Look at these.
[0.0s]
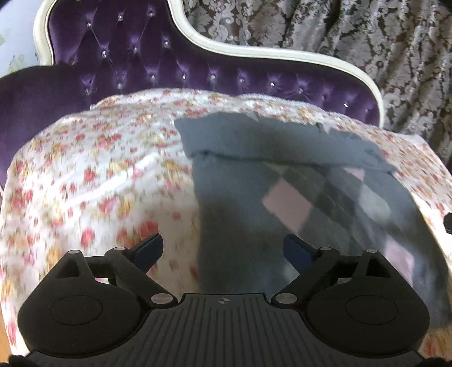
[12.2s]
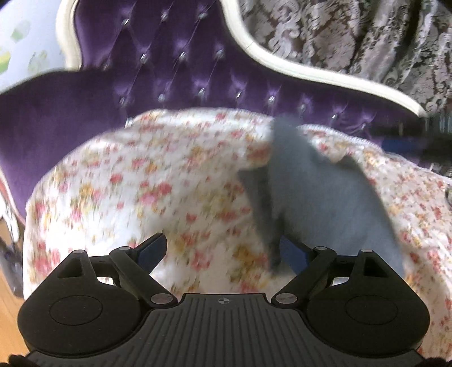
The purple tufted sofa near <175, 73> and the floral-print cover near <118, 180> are 35 centimetres apart.
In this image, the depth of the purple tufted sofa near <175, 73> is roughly 49 centimetres.
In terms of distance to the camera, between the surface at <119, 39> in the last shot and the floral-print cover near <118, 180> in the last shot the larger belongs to the surface at <119, 39> in the last shot.
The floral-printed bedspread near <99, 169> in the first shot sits 27 centimetres from the camera.
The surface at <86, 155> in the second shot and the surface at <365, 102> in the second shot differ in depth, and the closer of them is the surface at <86, 155> in the second shot.
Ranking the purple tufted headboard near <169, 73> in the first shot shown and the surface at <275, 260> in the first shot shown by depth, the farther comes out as the purple tufted headboard near <169, 73> in the first shot shown.
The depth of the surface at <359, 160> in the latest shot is 42 centimetres.
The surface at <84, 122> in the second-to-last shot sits 38 centimetres from the camera.
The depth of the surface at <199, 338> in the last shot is 4 centimetres.
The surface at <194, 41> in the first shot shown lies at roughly 56 centimetres from the camera.
